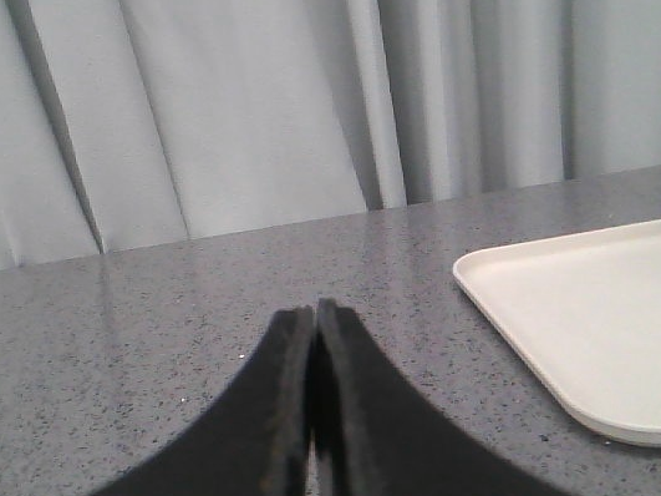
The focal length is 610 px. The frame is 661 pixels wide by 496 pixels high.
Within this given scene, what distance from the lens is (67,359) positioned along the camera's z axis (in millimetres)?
407

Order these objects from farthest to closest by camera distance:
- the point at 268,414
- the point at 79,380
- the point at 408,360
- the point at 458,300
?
the point at 458,300, the point at 79,380, the point at 408,360, the point at 268,414

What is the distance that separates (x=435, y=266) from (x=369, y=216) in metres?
0.164

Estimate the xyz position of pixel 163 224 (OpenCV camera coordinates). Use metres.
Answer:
(-0.171, -0.024, 0.623)

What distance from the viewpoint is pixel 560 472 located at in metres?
0.250

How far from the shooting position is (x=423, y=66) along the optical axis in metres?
0.619

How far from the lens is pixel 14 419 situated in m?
0.345

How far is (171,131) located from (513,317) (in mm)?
390

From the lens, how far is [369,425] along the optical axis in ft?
0.236

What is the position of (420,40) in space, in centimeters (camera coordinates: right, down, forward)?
(9.1, -21.0, 61.2)

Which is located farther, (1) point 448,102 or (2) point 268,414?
(1) point 448,102

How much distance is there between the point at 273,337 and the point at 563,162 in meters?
0.639

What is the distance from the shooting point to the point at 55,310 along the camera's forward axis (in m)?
0.493

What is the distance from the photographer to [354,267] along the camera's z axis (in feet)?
1.617

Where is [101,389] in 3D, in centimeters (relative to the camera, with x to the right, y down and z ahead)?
(-13.5, 8.3, 36.4)

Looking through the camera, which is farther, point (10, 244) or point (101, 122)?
point (10, 244)

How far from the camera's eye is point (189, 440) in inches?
2.73

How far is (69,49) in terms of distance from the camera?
1.796 ft

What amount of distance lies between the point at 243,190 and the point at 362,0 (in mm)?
222

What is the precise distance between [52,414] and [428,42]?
0.473 meters

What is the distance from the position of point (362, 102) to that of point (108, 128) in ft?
0.831

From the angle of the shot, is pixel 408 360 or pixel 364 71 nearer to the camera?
pixel 408 360

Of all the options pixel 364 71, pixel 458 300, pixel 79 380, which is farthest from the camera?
pixel 364 71
